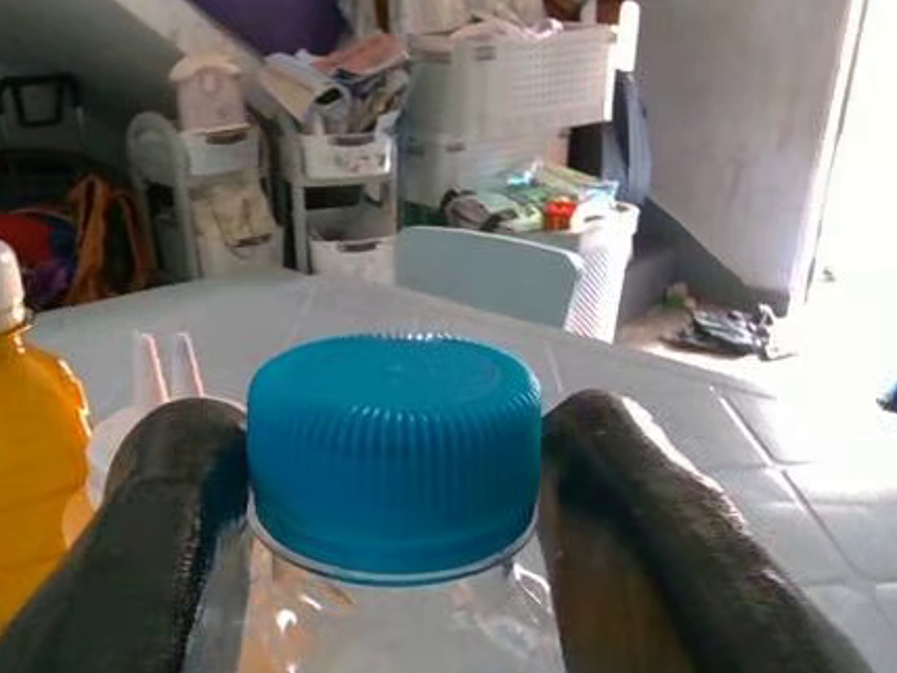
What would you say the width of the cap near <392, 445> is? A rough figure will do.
I'd estimate 3 cm.
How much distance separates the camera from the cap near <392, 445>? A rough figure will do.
I'd estimate 8 cm.
